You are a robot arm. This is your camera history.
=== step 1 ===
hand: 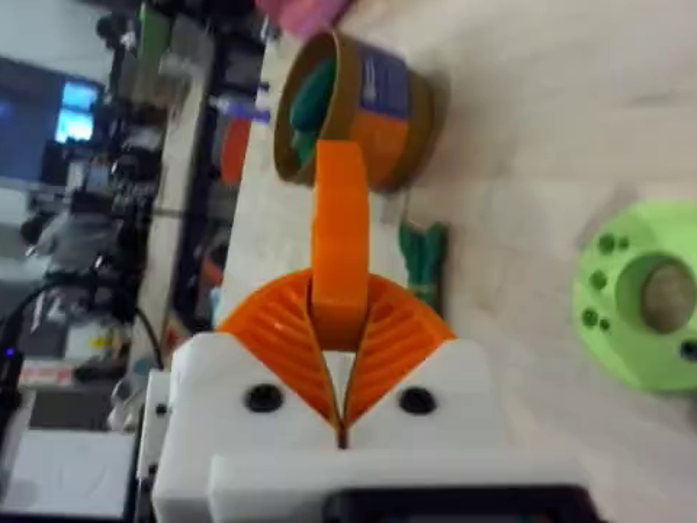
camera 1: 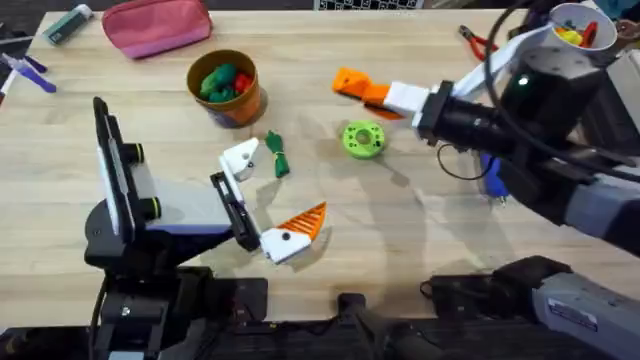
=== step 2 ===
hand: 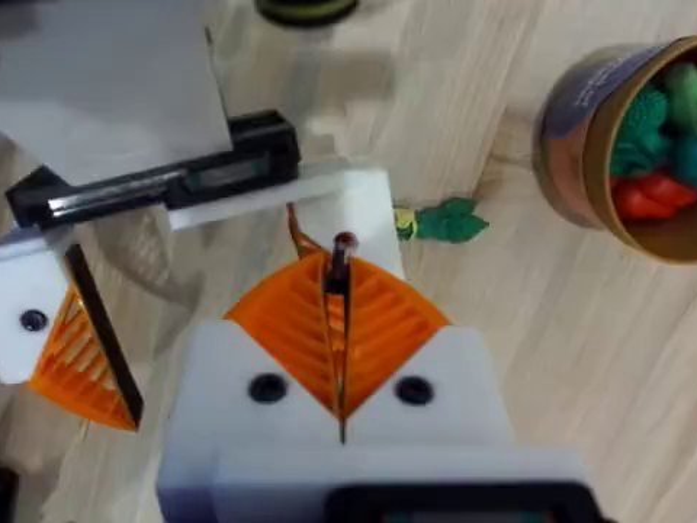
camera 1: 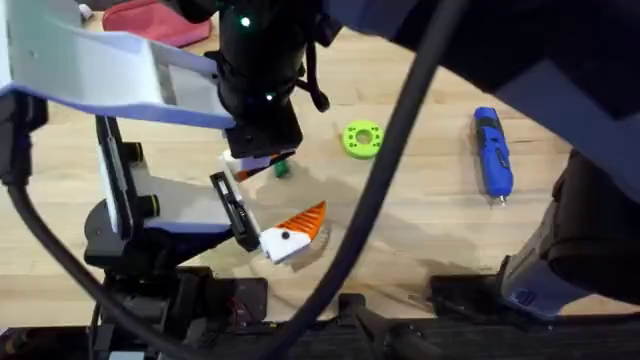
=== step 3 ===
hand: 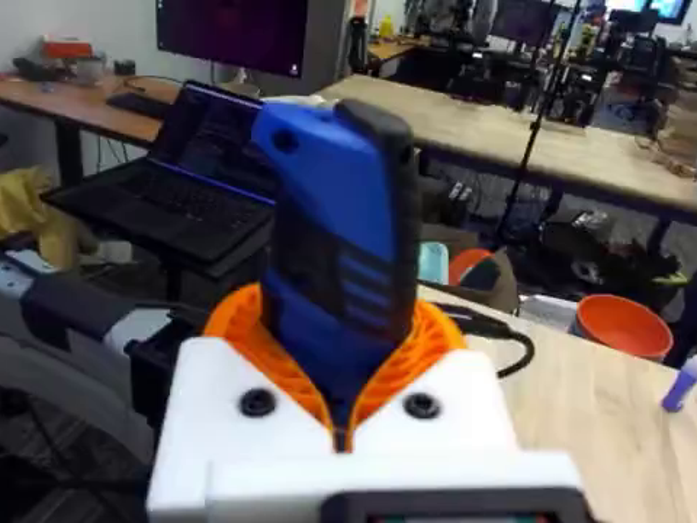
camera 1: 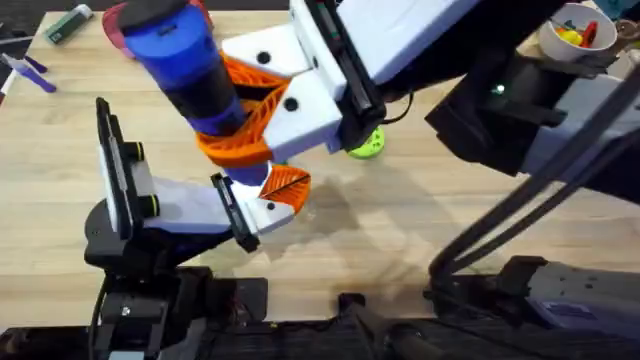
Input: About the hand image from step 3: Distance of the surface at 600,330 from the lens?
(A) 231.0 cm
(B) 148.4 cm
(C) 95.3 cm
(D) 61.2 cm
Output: C
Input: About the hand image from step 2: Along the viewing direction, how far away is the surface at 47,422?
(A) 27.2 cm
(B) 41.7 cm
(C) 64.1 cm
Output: B
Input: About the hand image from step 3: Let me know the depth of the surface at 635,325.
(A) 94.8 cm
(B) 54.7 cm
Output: A
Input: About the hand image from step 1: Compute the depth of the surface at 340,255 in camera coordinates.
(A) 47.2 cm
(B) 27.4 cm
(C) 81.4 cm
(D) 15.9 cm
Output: D
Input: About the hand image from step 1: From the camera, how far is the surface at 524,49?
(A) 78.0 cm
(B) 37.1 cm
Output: B
